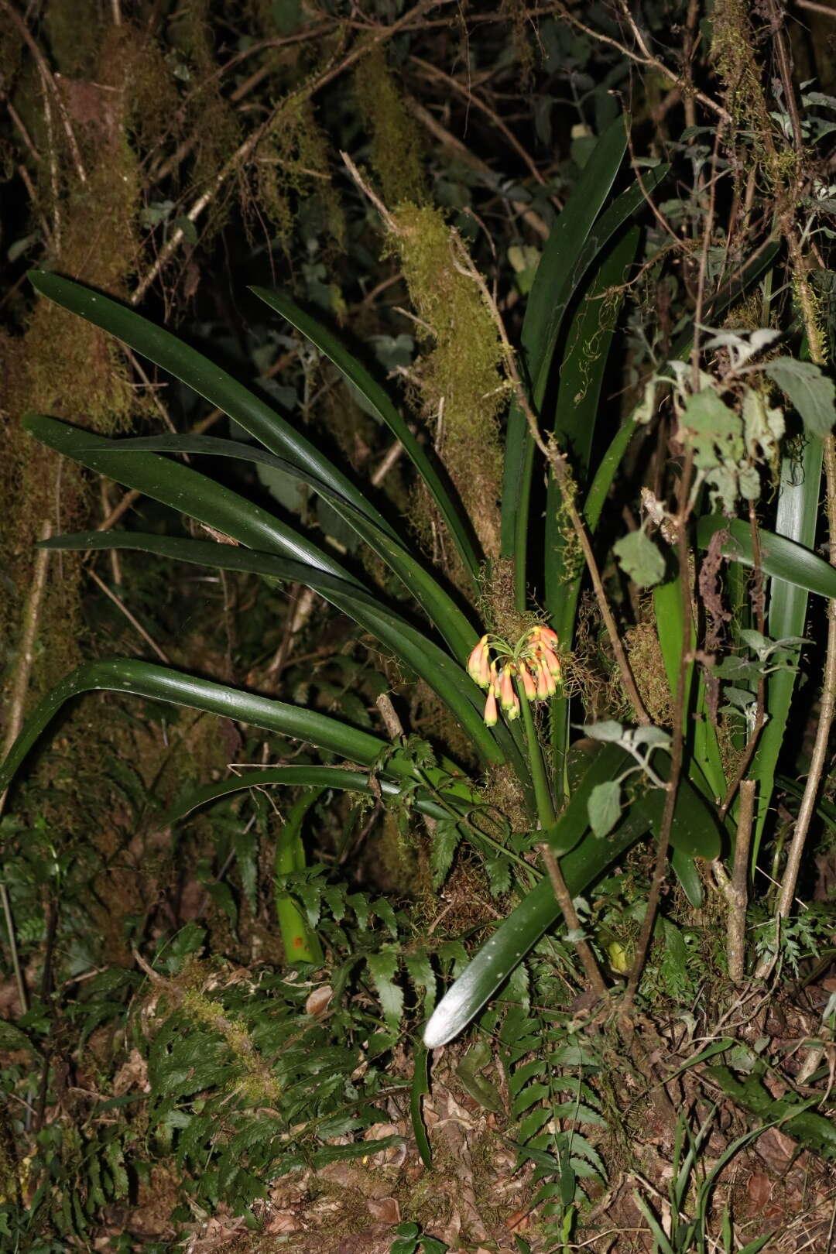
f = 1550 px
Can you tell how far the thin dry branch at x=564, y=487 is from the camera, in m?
The camera is 1.437 meters from the thin dry branch at x=564, y=487.
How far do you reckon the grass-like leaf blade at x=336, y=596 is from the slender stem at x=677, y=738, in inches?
I get 16.7 inches.
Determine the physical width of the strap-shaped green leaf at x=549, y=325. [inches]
Probably around 1.4 inches.
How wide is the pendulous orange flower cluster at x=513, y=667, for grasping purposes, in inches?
Close to 3.5 inches.
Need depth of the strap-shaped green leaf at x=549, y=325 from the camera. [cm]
I'd estimate 163.7 centimeters.
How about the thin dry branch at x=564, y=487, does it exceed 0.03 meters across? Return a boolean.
False
